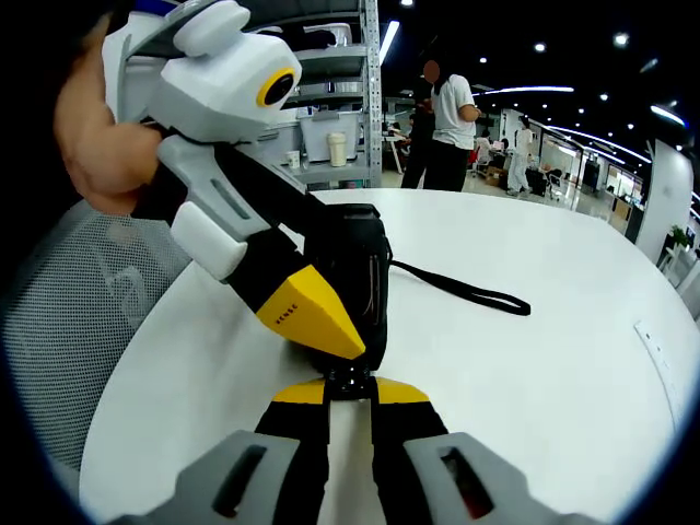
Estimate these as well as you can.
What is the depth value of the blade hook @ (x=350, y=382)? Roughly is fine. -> 12cm.
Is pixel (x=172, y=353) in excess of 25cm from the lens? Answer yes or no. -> No.
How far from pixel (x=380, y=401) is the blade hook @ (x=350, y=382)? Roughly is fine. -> 4cm.
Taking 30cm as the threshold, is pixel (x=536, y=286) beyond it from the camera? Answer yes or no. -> No.
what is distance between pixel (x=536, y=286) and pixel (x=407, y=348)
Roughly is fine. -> 17cm.
